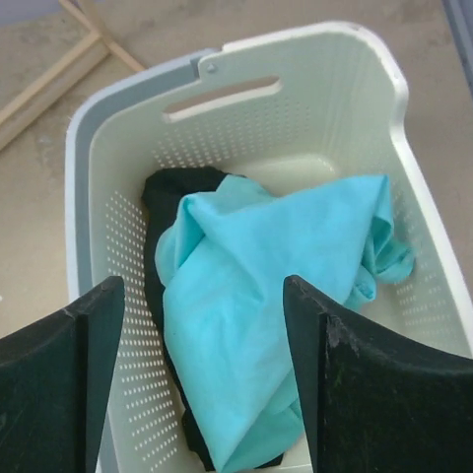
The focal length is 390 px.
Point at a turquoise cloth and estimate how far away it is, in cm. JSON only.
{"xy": [236, 240], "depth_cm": 29.3}
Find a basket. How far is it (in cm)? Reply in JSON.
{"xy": [297, 108], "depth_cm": 38.3}
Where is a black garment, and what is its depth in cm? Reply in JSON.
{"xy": [168, 186], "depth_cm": 40.8}
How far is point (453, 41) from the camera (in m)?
0.487
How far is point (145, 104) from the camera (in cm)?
33.9
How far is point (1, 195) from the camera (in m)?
0.555
